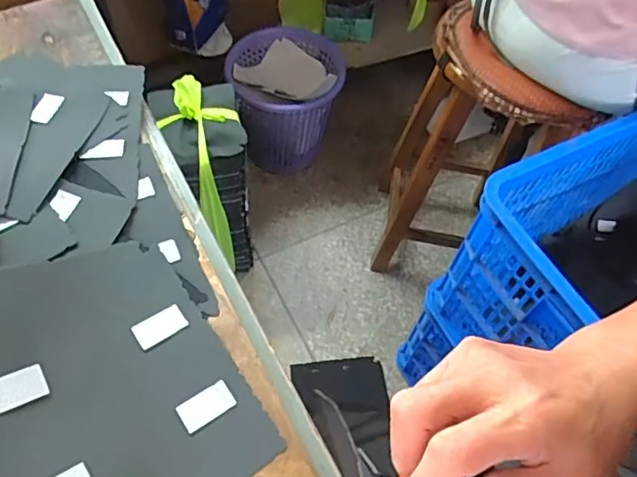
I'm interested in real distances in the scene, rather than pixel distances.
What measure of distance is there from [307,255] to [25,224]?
38.47 inches

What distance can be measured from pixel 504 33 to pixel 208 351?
0.690 meters

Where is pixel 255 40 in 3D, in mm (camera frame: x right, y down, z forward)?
(-170, -532, 1445)

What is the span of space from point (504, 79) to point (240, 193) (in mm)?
516

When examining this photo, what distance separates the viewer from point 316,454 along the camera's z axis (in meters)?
0.364

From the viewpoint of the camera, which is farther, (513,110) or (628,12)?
(513,110)

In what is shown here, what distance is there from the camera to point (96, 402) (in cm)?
34.2

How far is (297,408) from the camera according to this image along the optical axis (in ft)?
1.256

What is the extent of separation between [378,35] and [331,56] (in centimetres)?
21.0

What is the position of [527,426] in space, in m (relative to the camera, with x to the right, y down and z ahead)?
(0.080, 0.072, 0.213)

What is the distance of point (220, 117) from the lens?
102.8 centimetres

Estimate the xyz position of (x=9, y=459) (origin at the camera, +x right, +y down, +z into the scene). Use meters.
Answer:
(-0.177, 0.127, 0.299)

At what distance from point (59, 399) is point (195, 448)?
0.092m

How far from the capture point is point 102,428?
13.18 inches

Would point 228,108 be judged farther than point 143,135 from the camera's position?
Yes

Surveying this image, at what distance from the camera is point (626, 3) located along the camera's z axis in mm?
681

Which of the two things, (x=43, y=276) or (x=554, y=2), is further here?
(x=554, y=2)

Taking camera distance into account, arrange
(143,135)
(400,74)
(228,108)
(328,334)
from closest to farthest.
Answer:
1. (143,135)
2. (228,108)
3. (328,334)
4. (400,74)

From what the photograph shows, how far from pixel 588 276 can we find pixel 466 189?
1.910ft

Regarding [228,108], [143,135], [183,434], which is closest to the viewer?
[183,434]

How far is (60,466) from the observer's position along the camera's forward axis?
312mm

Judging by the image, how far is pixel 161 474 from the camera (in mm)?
334

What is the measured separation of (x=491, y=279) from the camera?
0.755m
